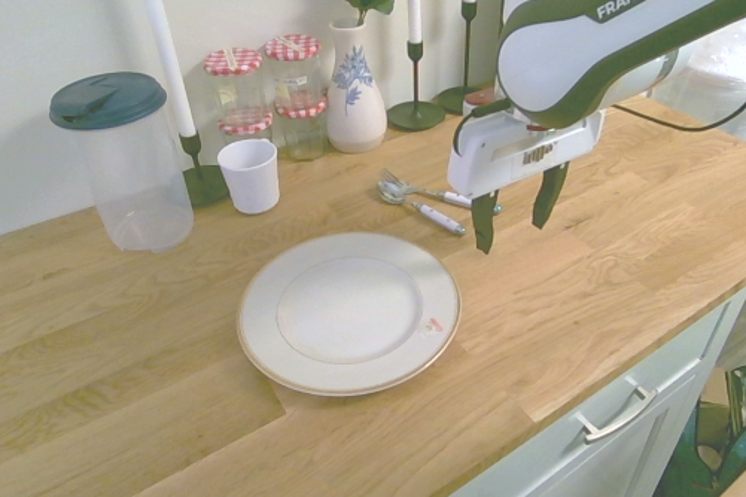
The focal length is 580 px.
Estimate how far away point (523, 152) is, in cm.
61.3
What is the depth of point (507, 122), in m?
0.58
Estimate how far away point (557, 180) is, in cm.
68.7
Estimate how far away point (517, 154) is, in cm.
60.9
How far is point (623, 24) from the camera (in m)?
0.38
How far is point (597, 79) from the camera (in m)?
0.40
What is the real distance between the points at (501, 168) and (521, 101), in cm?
16.1
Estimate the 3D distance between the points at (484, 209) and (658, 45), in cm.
30.2
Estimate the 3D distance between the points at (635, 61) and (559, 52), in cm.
5.3
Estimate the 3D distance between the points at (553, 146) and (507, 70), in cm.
20.7
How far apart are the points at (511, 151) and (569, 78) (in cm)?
19.4
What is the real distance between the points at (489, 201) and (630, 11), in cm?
29.3
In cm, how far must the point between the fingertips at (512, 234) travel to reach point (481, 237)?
5.1
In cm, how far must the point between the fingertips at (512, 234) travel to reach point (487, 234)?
6.0
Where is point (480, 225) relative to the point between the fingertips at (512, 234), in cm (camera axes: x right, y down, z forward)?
-4.5, -1.2, -4.0
